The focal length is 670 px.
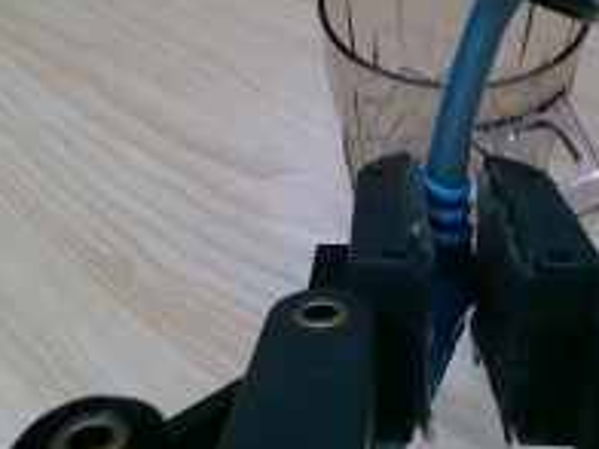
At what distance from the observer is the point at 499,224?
0.287ft

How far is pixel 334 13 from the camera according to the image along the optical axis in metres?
0.20

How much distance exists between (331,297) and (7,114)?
0.29 metres

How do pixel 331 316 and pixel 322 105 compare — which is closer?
pixel 331 316

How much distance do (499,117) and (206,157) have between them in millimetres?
154

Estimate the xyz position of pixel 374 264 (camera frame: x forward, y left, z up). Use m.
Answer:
(0.077, -0.009, -0.005)

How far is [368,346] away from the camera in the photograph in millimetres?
68

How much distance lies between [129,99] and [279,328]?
0.27 meters

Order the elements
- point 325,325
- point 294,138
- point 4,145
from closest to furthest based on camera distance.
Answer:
point 325,325 → point 294,138 → point 4,145

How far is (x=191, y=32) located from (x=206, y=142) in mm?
75

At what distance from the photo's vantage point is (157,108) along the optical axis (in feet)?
1.02

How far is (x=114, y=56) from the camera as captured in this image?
338 millimetres

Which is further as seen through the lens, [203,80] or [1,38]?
[1,38]

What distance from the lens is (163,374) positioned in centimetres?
24.0

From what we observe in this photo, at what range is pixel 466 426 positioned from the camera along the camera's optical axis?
0.21 meters

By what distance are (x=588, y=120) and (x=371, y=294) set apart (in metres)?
0.23

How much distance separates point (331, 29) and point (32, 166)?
0.18 m

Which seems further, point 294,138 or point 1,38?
point 1,38

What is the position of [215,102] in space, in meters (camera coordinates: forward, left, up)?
(0.310, 0.037, 0.056)

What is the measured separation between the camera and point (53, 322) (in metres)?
0.26

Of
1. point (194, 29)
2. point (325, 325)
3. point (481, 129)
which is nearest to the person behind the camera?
point (325, 325)

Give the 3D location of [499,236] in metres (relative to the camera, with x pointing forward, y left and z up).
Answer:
(0.086, -0.027, -0.002)

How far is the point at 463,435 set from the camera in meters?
0.21
